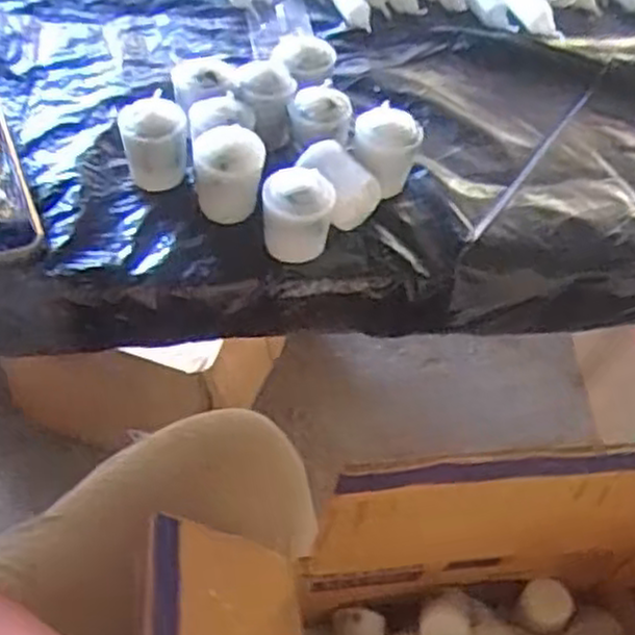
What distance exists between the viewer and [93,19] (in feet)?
1.860

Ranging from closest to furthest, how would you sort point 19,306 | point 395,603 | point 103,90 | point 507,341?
point 19,306
point 103,90
point 395,603
point 507,341

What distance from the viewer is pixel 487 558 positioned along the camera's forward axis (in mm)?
551

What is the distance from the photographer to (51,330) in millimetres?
431

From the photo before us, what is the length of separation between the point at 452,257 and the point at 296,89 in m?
0.142

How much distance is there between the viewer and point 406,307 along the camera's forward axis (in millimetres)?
457

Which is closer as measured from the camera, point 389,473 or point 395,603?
point 389,473

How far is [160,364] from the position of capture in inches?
36.27

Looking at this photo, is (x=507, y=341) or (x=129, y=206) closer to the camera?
(x=129, y=206)

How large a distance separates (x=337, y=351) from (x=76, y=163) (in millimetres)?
832

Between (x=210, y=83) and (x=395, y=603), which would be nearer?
(x=210, y=83)

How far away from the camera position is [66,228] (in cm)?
43.5

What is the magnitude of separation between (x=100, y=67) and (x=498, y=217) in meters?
0.281

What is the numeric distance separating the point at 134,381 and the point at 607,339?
760 millimetres

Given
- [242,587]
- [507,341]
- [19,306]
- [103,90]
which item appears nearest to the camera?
[19,306]

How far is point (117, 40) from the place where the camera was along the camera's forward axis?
555 mm

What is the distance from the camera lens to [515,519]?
0.506 meters

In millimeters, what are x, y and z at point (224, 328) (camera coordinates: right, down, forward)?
(-54, 6, 453)

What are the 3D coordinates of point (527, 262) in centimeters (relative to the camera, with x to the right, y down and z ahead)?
(11.9, -3.1, 45.9)

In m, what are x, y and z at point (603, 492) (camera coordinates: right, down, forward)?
(0.174, 0.108, 0.493)

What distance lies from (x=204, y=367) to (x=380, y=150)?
52.9 cm

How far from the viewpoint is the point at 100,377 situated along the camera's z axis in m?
0.949
